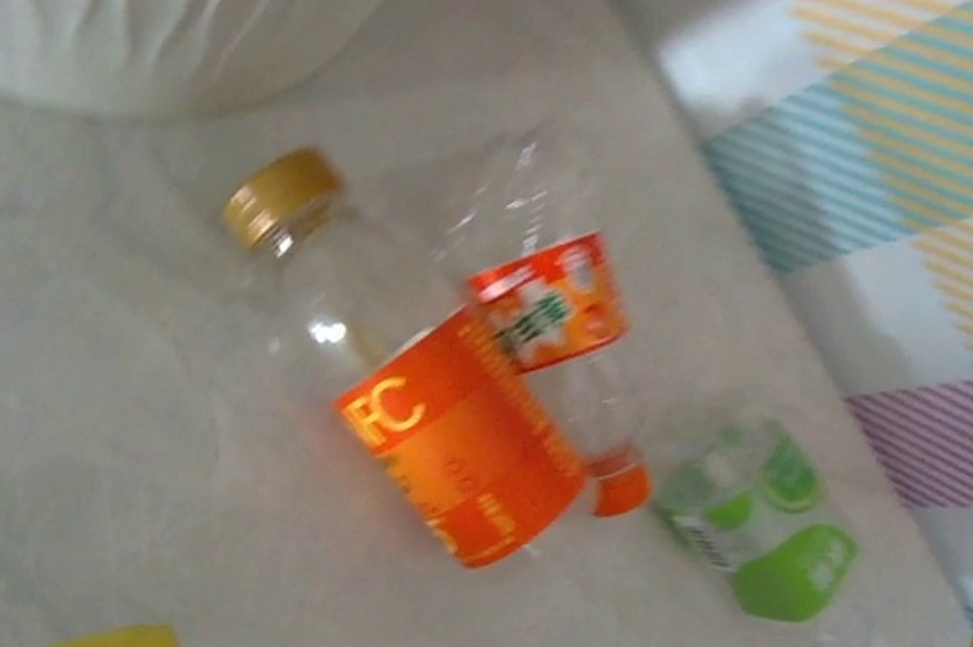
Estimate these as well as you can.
Looking at the picture, what's the actual width of the green-labelled bottle at [766, 525] in centimetres? No need to be exact.
Just about 6 cm.
I want to know how far the crumpled red-labelled bottle at [549, 312] is from the green-labelled bottle at [766, 525]. (Unit: centimetres) No need to be exact.
approx 13 cm
Is the orange-labelled bottle at [456, 460] or is the green-labelled bottle at [766, 525] the farther one from the camera?
The green-labelled bottle is the farther one.
